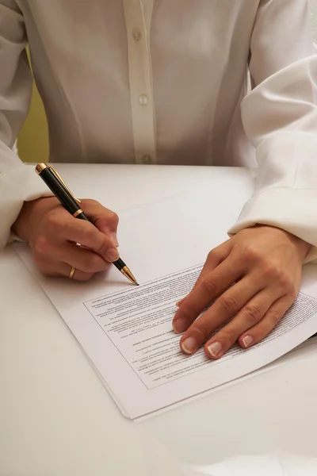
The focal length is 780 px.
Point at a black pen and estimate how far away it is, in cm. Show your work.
Position in the image: (73, 206)
Edges: (38, 163), (136, 284)
Span in the image = √((136 - 38)² + (284 - 163)²) = 156 px
Actual span ≈ 12.9 cm
Depth = focal length · actual span / span in the image = 780 · 12.9 / 156 = 64.5 cm
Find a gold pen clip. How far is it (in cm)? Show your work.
Position in the image: (58, 177)
Edges: (39, 163), (81, 202)
Span in the image = √((81 - 39)² + (202 - 163)²) = 57 px
Actual span ≈ 4.7 cm
Depth = focal length · actual span / span in the image = 780 · 4.7 / 57 = 64.3 cm
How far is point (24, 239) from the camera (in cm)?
68.4
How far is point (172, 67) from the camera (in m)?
0.812
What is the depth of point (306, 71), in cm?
75.5
